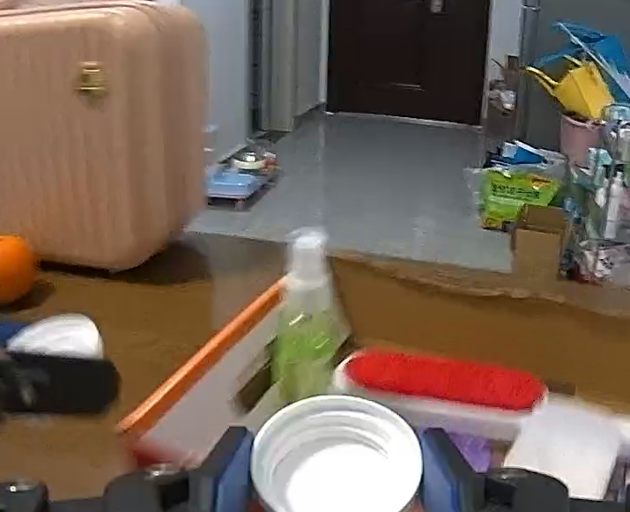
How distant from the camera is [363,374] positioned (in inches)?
15.39

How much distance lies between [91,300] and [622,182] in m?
1.76

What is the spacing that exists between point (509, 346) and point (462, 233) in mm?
2428

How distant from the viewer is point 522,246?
208.9 cm

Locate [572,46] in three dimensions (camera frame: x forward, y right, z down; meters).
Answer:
(2.521, 1.074, -0.896)

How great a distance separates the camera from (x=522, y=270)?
210.8 centimetres

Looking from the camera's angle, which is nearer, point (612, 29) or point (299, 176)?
point (612, 29)

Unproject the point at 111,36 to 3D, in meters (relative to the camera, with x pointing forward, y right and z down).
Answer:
(0.481, -0.161, -0.174)

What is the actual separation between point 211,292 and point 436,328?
20.5 cm

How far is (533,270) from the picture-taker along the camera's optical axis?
6.856 feet

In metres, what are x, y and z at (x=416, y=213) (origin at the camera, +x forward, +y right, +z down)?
(3.000, 0.465, -0.196)

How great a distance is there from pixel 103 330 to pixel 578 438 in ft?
1.20

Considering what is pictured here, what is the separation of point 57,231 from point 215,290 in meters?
0.16

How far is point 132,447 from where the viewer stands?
268 mm

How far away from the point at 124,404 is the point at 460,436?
0.21m

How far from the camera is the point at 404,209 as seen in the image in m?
3.03

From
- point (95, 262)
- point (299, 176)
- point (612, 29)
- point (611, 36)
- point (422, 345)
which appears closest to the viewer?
point (422, 345)

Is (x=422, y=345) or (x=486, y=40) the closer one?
(x=422, y=345)

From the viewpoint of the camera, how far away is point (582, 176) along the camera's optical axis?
7.570 feet

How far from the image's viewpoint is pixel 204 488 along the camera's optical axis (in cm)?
10.1

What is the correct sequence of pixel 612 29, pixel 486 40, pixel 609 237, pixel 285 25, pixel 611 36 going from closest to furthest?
pixel 609 237
pixel 611 36
pixel 612 29
pixel 285 25
pixel 486 40

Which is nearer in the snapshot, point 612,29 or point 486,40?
point 612,29

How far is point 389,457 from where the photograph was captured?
13.6cm
